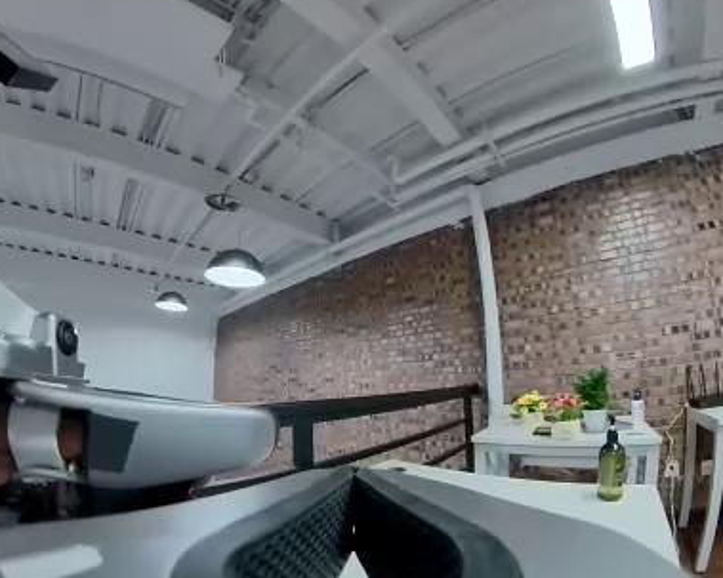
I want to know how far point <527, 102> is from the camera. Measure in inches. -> 69.3 in.
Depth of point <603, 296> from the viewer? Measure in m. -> 1.565 m.
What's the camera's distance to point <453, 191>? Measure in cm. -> 240.7 cm.
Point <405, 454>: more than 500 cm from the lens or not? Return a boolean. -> False
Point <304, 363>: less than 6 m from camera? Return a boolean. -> True
